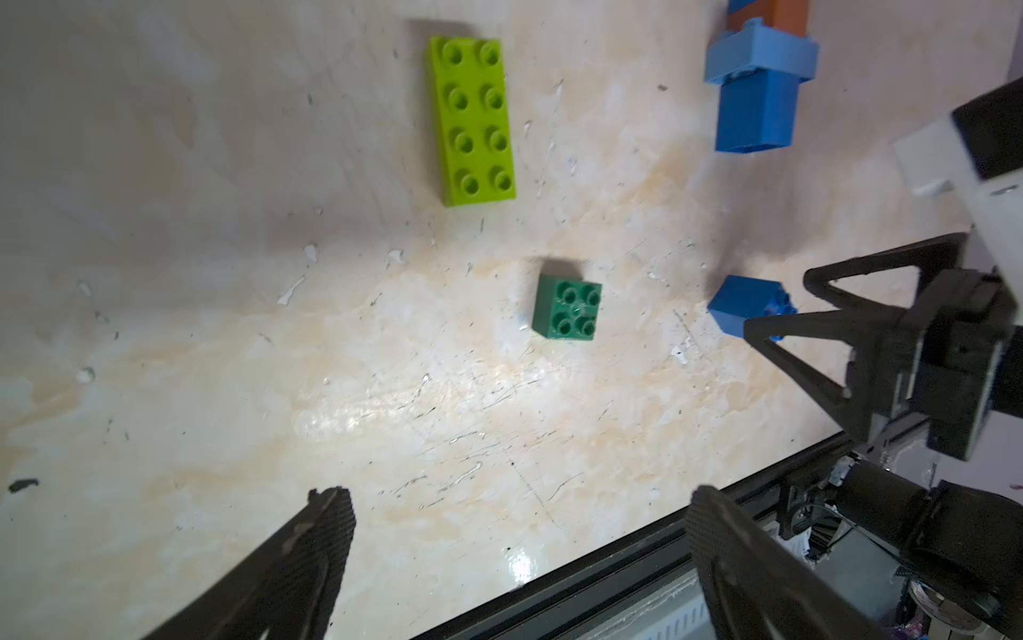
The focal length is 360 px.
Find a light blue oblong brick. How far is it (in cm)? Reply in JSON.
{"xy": [762, 47], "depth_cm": 20.5}
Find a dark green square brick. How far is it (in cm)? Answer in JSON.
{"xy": [566, 298], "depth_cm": 19.5}
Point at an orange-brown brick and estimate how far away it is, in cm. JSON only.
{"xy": [779, 21], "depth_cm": 20.8}
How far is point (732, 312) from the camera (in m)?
0.257
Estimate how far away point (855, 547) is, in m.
0.457
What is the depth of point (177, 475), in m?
0.152
